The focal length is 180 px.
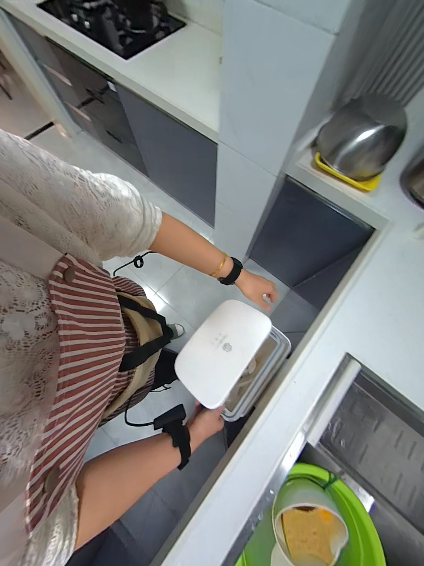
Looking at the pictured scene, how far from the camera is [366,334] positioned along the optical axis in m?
0.45

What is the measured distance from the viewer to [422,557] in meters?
0.39

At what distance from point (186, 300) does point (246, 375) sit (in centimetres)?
77.5

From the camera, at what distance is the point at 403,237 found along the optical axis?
530mm

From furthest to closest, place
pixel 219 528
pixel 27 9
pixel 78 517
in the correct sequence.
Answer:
pixel 27 9 > pixel 219 528 > pixel 78 517

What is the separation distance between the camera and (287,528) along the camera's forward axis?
412mm

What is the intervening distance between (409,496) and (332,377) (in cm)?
29.9

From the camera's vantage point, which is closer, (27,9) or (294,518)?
(294,518)

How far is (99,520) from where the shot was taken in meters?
0.25

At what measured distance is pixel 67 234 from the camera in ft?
0.62

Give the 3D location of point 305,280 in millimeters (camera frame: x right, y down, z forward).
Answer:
(565, -14, 1091)

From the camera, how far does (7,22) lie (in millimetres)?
1182

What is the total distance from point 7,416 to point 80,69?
1.68 metres

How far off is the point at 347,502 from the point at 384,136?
2.971ft

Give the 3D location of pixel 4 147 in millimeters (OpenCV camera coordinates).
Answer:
(-167, -110, 146)

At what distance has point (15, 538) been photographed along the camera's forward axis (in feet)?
0.39

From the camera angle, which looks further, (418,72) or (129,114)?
(129,114)

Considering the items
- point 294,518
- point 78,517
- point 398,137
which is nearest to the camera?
point 78,517

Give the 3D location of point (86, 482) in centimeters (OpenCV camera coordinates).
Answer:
(-17.7, 28.0, 25.5)

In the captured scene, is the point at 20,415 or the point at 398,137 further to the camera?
the point at 398,137

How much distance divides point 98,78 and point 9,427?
156.8 cm

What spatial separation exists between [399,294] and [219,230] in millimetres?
810

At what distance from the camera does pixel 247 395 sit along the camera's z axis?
456mm
